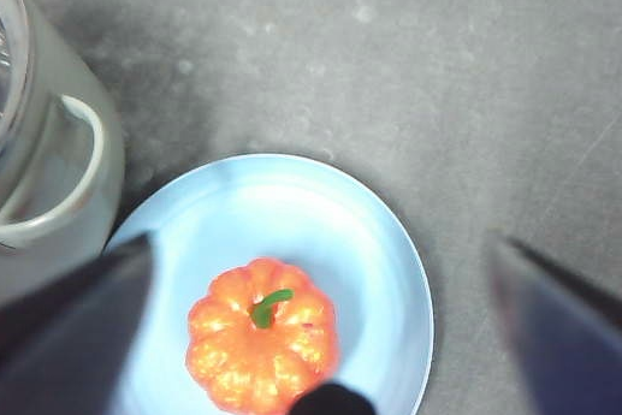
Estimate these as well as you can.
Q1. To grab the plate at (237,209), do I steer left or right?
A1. left

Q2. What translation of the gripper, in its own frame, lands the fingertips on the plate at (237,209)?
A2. left: 5.6 cm; down: 10.0 cm; forward: 20.0 cm

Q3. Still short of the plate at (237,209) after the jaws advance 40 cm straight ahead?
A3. no

